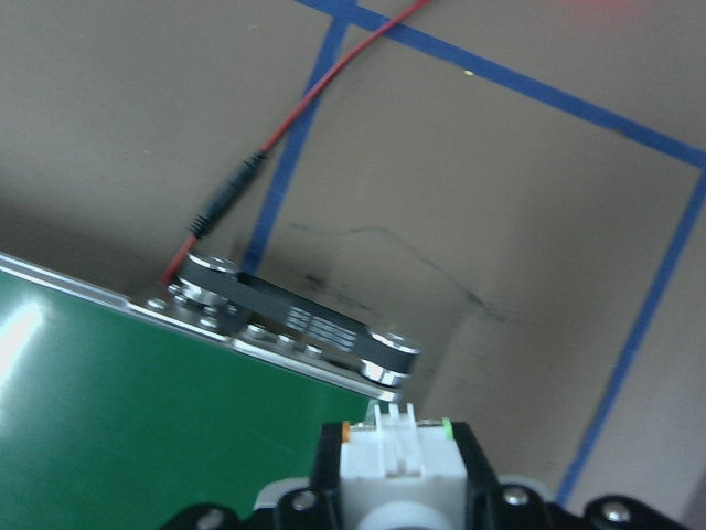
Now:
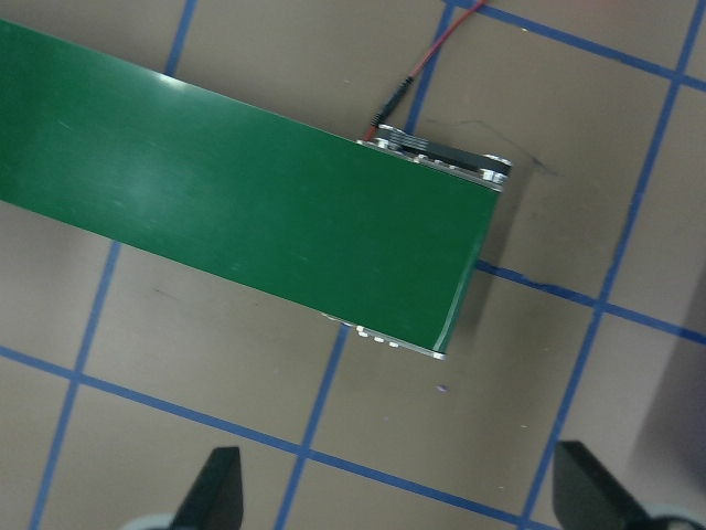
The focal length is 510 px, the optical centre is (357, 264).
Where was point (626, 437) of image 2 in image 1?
out of view
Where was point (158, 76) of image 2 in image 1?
out of view
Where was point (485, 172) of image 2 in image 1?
[369, 367]
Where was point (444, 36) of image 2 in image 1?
[325, 77]
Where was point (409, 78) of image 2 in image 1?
[259, 154]
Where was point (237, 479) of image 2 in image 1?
on the gripper
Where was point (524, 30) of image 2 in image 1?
[468, 73]
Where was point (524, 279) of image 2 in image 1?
hidden
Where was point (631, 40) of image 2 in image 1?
[643, 103]
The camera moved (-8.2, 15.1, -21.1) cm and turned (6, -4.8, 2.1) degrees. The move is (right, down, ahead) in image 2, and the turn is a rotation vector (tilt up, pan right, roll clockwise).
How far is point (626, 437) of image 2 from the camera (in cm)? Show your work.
Match in image 1: out of view, so can't triangulate
Estimated depth ≈ 52.2 cm
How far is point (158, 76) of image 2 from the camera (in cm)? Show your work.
Match in image 1: out of view, so can't triangulate
Estimated depth ≈ 43.9 cm
